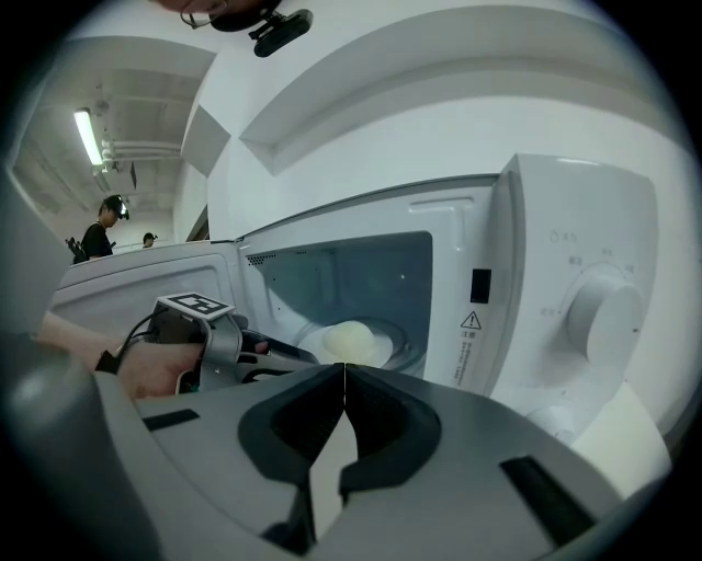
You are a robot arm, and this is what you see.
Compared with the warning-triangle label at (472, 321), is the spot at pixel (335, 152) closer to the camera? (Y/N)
N

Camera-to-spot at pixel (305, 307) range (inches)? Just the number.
15.0

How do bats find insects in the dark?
Many bats use echolocation, making calls and listening for the echoes.

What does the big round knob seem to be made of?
It seems to be made of white plastic.

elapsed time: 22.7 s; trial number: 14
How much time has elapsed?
22.7 s

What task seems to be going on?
Putting food in or taking it out of a microwave

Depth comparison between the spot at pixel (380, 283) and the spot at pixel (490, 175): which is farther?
spot at pixel (380, 283)

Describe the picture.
A fisheye view shows a gripper in front of an open white microwave with a pale rounded item inside, while another device is held at the left and people stand in the background.

